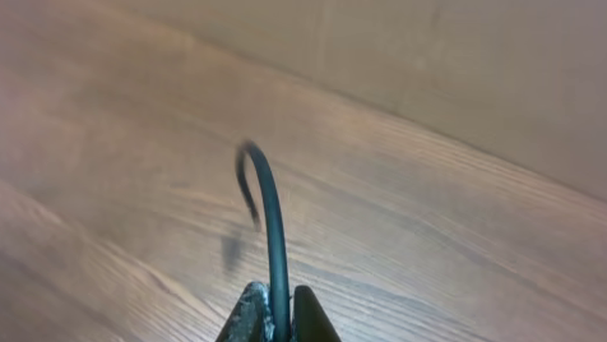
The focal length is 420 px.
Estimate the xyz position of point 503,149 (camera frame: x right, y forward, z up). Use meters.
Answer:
(0.293, 0.615, 0.032)

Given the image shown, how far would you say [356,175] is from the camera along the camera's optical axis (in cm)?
60.3

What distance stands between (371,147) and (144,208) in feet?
1.109

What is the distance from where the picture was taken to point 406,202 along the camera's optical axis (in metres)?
0.585

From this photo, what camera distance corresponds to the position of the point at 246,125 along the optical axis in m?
0.636

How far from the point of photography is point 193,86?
67.1 centimetres

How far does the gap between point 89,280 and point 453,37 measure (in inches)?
21.27

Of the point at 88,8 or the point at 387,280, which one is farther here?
the point at 88,8

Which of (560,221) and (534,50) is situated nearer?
(534,50)

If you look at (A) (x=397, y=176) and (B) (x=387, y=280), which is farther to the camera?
(A) (x=397, y=176)

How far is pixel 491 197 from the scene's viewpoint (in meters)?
0.596

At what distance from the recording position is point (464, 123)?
609 mm

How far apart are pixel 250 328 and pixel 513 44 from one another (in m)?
0.512

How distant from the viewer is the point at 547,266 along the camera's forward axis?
549mm

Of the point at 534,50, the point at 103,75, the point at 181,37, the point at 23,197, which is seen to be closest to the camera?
the point at 534,50

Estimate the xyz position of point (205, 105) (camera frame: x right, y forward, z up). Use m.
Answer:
(-0.156, 0.653, 0.105)

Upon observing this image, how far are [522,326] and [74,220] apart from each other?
581 millimetres

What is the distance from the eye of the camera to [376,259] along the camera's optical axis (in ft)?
1.774

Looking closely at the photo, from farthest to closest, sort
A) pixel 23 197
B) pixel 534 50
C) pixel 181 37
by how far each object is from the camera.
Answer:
1. pixel 181 37
2. pixel 23 197
3. pixel 534 50

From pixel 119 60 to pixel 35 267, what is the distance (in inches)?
14.21

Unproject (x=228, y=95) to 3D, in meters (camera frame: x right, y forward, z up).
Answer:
(-0.122, 0.666, 0.124)

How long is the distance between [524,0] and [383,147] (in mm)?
267

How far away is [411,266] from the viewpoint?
538 mm
